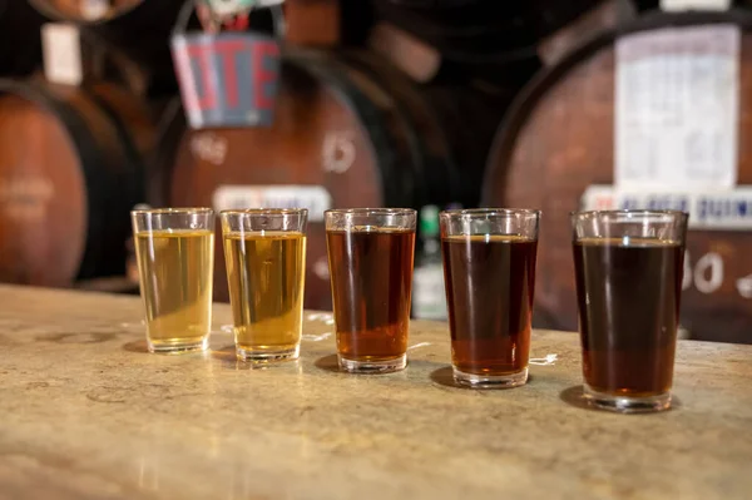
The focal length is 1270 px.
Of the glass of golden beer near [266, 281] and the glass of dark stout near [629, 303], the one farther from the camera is the glass of golden beer.
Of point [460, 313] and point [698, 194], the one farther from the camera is point [698, 194].
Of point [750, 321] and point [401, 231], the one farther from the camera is point [750, 321].
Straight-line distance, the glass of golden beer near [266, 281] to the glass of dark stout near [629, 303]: 229 millimeters.
